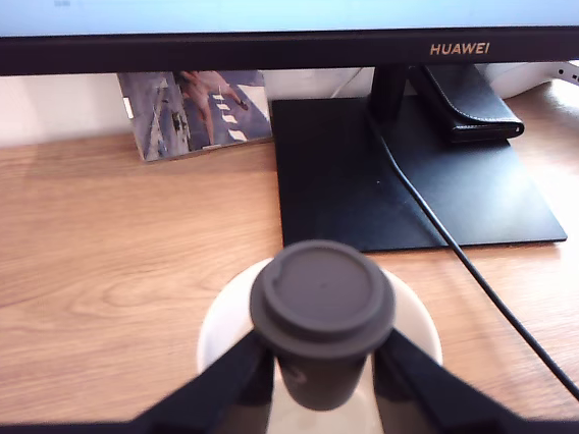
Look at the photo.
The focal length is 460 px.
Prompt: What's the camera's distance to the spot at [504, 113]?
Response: 37.5 centimeters

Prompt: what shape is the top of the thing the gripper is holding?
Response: it's round, like a circle.

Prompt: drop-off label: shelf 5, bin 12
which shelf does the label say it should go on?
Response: it should go on shelf 5.

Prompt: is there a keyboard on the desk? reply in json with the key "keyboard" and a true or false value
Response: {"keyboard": false}

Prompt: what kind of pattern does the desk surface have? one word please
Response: woodgrain

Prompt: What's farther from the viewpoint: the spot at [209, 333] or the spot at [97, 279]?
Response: The spot at [97, 279]

